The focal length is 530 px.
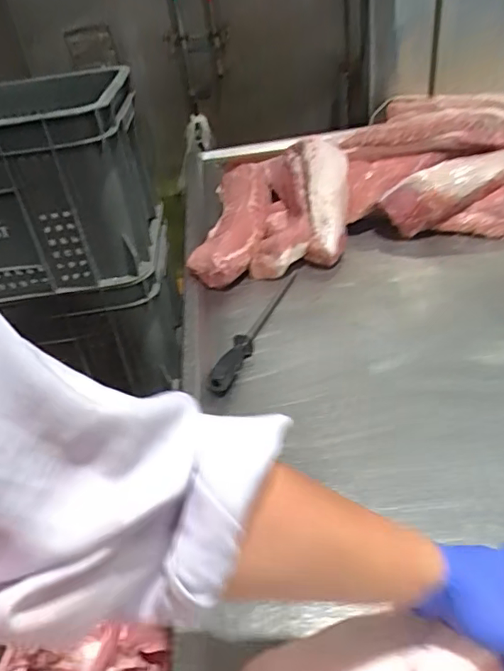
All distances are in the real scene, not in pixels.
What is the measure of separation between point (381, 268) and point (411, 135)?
0.40 metres

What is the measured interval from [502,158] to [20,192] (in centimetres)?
104.8

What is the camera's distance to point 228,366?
835 millimetres

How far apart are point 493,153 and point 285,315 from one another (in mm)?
684

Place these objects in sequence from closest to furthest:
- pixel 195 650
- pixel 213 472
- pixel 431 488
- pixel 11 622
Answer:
pixel 11 622 < pixel 213 472 < pixel 195 650 < pixel 431 488

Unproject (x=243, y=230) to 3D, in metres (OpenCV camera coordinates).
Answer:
(-0.019, -0.243, 1.220)

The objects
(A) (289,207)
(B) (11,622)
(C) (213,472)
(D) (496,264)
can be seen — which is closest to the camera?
(B) (11,622)

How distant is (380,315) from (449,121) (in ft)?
2.00

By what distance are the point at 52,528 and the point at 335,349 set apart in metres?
0.69

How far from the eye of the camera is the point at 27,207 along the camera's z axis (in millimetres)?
696

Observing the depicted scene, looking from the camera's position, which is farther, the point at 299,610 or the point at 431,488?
the point at 431,488

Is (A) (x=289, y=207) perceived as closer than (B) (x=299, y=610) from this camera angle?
No

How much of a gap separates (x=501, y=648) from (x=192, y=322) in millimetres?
724

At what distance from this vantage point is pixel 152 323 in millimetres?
862

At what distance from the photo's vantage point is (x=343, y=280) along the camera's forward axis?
1.07 metres

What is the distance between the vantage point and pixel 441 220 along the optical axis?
1.19m

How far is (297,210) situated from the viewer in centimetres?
122.4

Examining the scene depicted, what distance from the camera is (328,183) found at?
3.771 ft

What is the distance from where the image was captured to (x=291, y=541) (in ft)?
1.09

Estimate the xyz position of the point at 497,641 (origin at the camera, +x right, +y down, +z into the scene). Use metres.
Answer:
(0.188, 0.234, 0.404)

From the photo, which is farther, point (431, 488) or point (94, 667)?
point (94, 667)

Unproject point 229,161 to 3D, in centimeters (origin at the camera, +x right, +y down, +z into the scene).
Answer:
(-7.6, -59.0, 179.0)

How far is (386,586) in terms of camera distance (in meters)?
0.36
